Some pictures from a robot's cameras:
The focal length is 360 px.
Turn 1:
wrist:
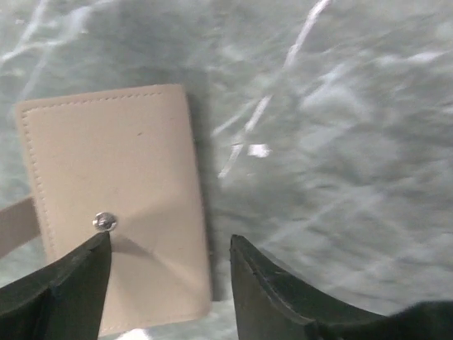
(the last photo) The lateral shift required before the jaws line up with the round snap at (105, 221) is 27 mm left.
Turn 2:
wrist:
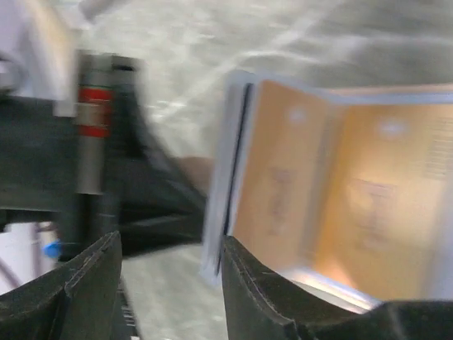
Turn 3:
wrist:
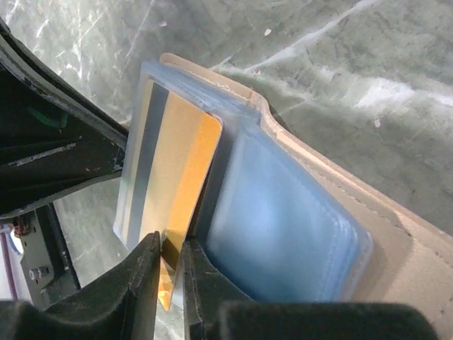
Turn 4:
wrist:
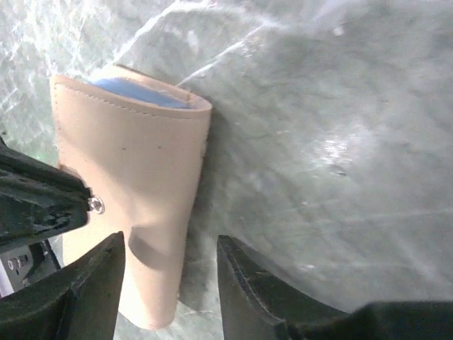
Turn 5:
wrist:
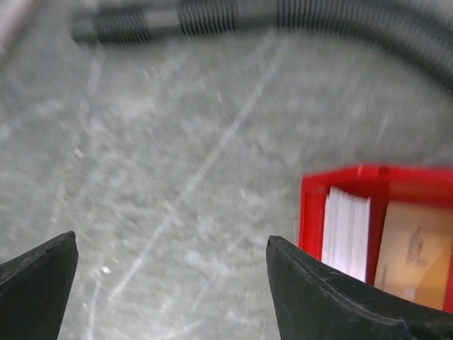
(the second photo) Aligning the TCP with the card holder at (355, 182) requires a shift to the right.
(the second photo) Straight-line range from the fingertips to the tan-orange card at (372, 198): 102 mm.
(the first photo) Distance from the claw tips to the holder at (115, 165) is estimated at 39 mm.
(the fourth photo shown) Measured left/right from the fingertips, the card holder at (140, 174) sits 10 mm left.
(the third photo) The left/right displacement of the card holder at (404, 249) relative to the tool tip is 70 mm right.
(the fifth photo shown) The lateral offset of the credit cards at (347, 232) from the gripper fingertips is 135 mm right.
